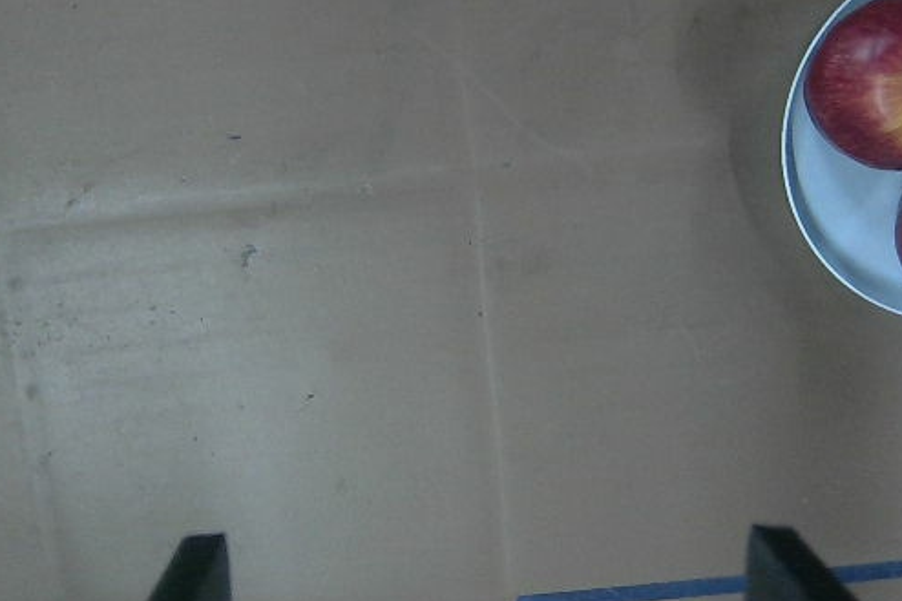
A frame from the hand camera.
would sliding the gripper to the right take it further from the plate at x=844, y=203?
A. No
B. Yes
A
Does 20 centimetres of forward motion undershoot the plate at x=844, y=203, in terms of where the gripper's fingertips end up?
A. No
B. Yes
B
